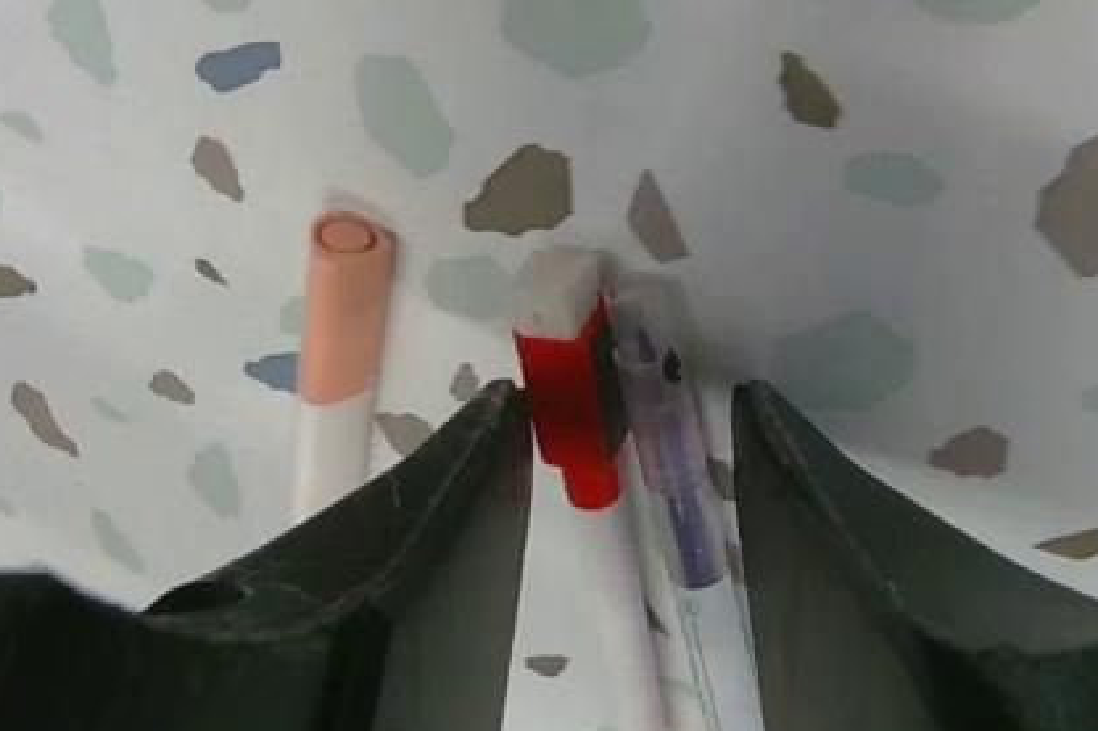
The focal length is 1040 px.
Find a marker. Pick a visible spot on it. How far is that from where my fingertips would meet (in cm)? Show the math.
Where the fingertips would meet: pixel (628, 394), depth ~ 14.9 cm
Marker: pixel (349, 265), depth ~ 15.2 cm
Forward = object depth - fingertip depth = 15.2 - 14.9 = 0.3 cm
Right of the fingertips ~ -4.1 cm
Down from the fingertips ~ -1.8 cm
Total distance = sqrt(forward**2 + right**2 + down**2) = sqrt(0.3**2 + (-4.1)**2 + (-1.8)**2) = 4.5 cm
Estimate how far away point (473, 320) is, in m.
0.161
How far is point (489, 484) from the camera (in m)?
0.109
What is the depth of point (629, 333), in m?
0.144
